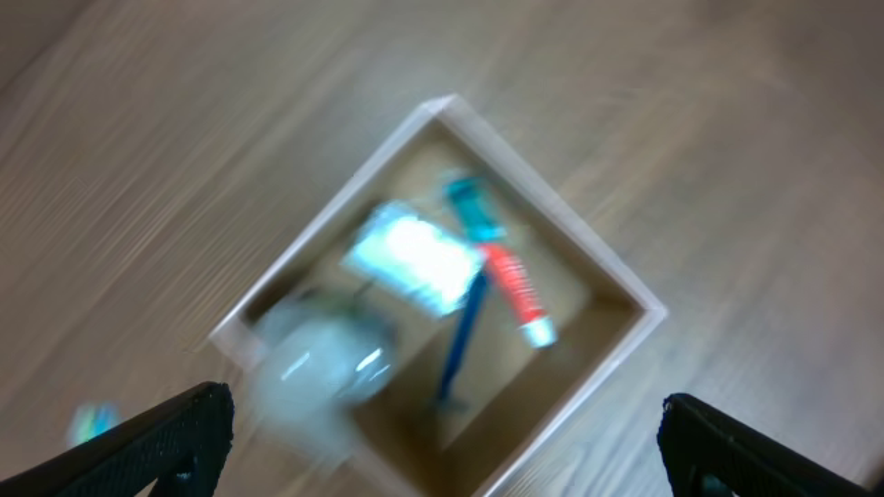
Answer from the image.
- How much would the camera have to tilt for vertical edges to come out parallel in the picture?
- 87°
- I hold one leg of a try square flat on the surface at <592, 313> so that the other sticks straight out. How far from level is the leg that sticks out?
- 1°
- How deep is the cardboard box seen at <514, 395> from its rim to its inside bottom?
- 0.10m
